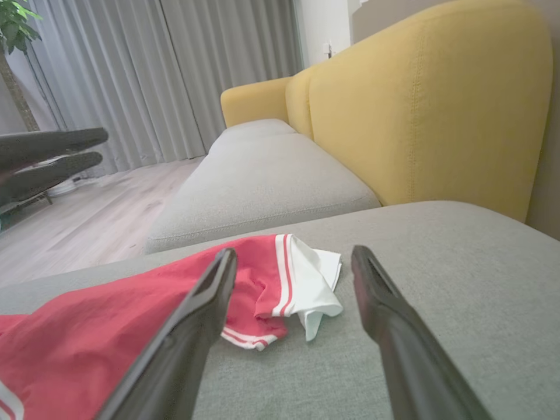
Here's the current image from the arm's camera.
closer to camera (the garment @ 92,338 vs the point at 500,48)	the garment @ 92,338
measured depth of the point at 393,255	329mm
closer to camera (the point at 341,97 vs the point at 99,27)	the point at 341,97
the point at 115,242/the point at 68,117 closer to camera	the point at 115,242
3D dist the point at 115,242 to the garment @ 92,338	1499mm
